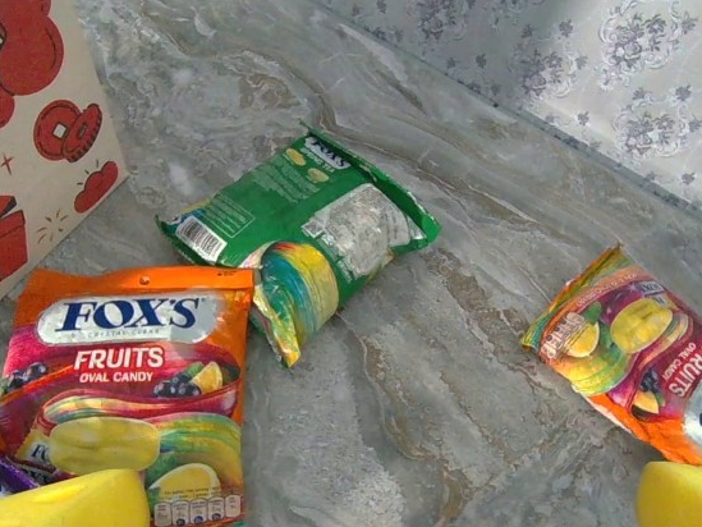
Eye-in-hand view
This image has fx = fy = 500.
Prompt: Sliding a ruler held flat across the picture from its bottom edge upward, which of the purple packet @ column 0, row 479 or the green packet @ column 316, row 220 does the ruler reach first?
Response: The purple packet

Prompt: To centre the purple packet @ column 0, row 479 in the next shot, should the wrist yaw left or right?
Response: Left

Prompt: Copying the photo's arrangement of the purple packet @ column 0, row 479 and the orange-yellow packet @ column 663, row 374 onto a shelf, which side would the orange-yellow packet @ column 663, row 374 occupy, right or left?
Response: Right

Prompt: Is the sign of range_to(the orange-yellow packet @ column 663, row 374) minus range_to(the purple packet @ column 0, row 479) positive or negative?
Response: Positive

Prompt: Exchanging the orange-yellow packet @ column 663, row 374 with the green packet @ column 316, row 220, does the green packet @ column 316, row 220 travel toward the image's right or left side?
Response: Right

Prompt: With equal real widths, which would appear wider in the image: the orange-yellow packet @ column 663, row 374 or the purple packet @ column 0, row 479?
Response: The purple packet

